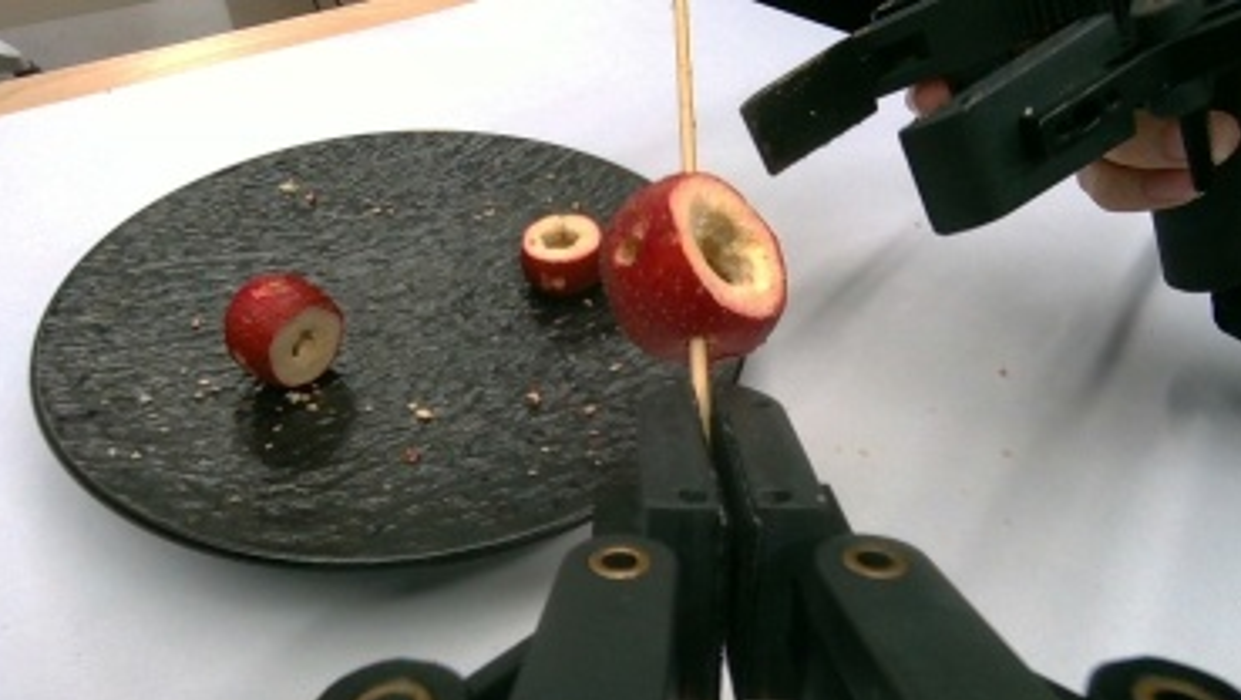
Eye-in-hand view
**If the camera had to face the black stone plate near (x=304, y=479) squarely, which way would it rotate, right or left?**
left

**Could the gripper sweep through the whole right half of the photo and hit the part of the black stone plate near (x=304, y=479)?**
no

